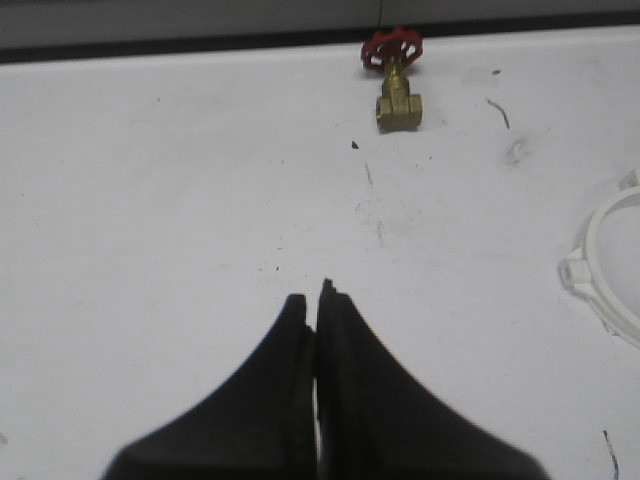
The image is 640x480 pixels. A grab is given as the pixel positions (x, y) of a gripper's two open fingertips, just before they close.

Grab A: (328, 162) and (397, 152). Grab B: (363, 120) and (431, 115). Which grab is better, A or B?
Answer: B

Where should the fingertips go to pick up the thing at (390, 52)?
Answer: [[348, 64], [433, 51]]

